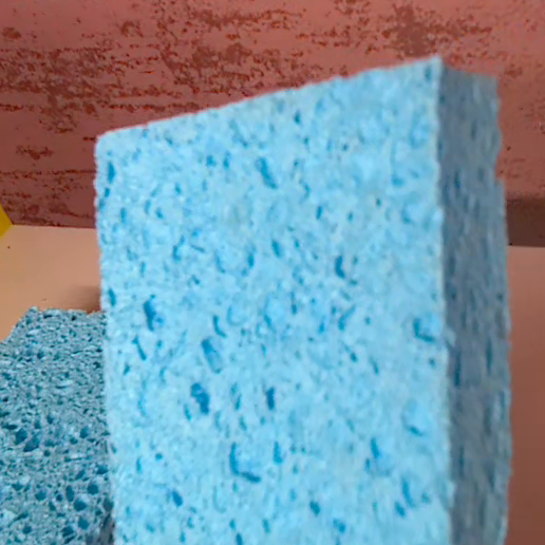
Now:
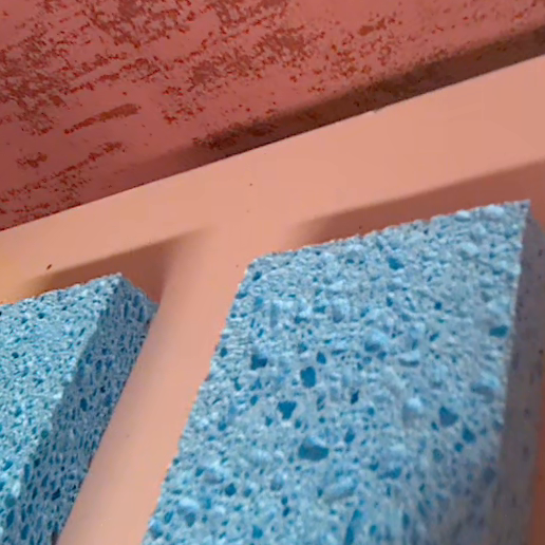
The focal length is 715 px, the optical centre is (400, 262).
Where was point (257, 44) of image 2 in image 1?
hidden
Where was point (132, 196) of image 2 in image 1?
hidden
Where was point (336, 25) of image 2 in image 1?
hidden
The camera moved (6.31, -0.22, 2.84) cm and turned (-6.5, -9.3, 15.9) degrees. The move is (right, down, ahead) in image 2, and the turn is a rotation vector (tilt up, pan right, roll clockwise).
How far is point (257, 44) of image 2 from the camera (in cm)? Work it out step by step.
Match in image 1: hidden, so can't triangulate
Depth: about 36.8 cm
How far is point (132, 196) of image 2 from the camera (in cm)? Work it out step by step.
Match in image 1: hidden, so can't triangulate
Depth: about 26.8 cm
